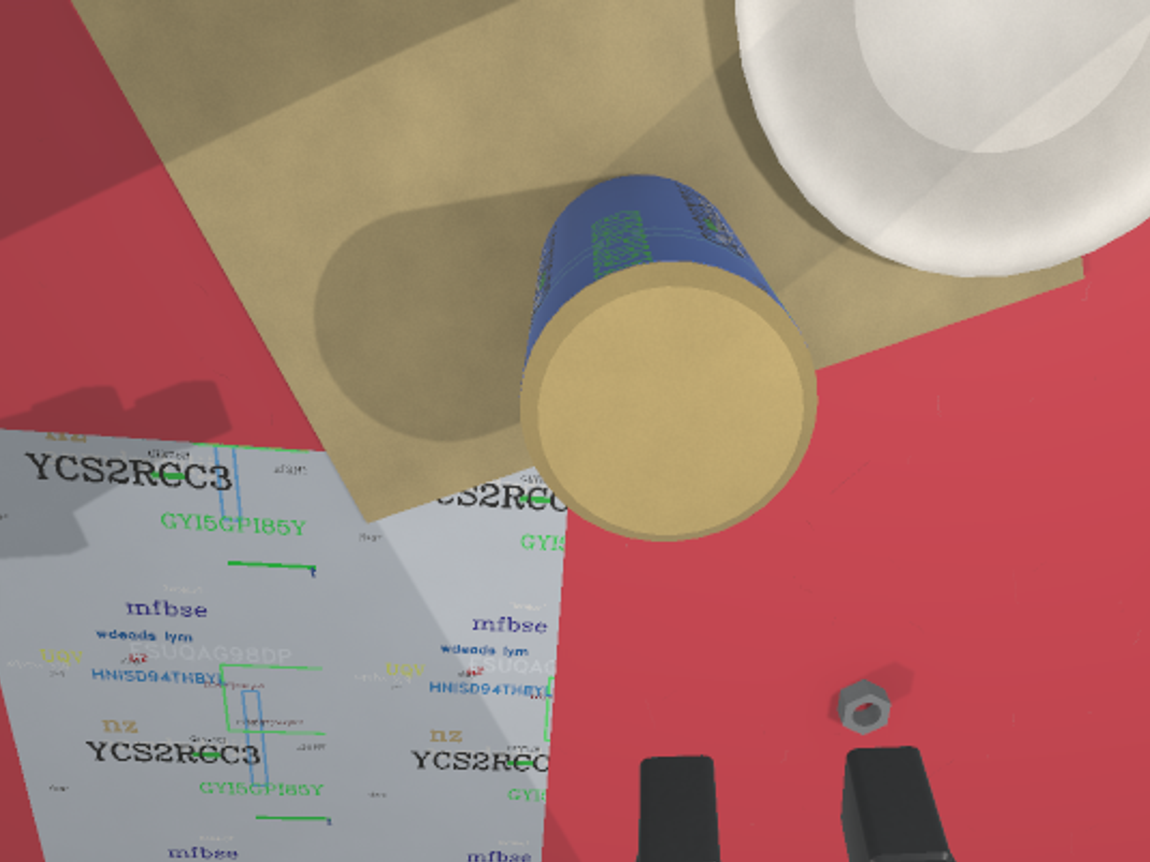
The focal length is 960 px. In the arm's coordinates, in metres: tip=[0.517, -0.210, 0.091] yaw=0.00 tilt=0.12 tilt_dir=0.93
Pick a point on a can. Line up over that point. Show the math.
Can: at (660, 366)
Going straight down, the gripper lands at: (685, 418)
Error right in the picture ≈ -0.004 m
Error up in the picture ≈ 0.012 m
Picture right, in the arm's axes = (cos(yaw), sin(yaw)) = (cos(0.00), sin(0.00)) = (1.000, 0.000)
Picture up, in the arm's axes = (-sin(yaw), cos(yaw)) = (0.000, 1.000)
Move = error right × picture right + error up × picture up = -0.004 × (1.000, 0.000) + 0.012 × (0.000, 1.000) = (-0.004, 0.012) m
Goal = tip + move = (0.517, -0.210) + (-0.004, 0.012) = (0.513, -0.198) m
Distance to move = √((-0.004)² + 0.012²) = 0.013 m
Lined up already (within 0.02 m)? 0.013 < 0.02, so yes
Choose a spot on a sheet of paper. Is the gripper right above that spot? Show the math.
Sheet of paper: at (278, 721)
Going straight down, the gripper lands at: (685, 418)
Error right in the picture ≈ -0.159 m
Error up in the picture ≈ -0.171 m
Picture right, in the arm's axes = (cos(yaw), sin(yaw)) = (cos(0.00), sin(0.00)) = (1.000, 0.000)
Picture up, in the arm's axes = (-sin(yaw), cos(yaw)) = (0.000, 1.000)
Move = error right × picture right + error up × picture up = -0.159 × (1.000, 0.000) + (-0.171) × (0.000, 1.000) = (-0.159, -0.171) m
Goal = tip + move = (0.517, -0.210) + (-0.159, -0.171) = (0.358, -0.381) m
Distance to move = √((-0.159)² + (-0.171)²) = 0.233 m
Lined up (within 0.02 m)? 0.233 ≥ 0.02, so no
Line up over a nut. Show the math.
Nut: at (869, 714)
Going straight down, the gripper lands at: (685, 418)
Error right in the picture ≈ 0.084 m
Error up in the picture ≈ -0.193 m
Picture right, in the arm's axes = (cos(yaw), sin(yaw)) = (cos(0.00), sin(0.00)) = (1.000, 0.000)
Picture up, in the arm's axes = (-sin(yaw), cos(yaw)) = (0.000, 1.000)
Move = error right × picture right + error up × picture up = 0.084 × (1.000, 0.000) + (-0.193) × (0.000, 1.000) = (0.084, -0.193) m
Goal = tip + move = (0.517, -0.210) + (0.084, -0.193) = (0.601, -0.403) m
Distance to move = √(0.084² + (-0.193)²) = 0.210 m
Lined up already (within 0.02 m)? 0.210 ≥ 0.02, so no
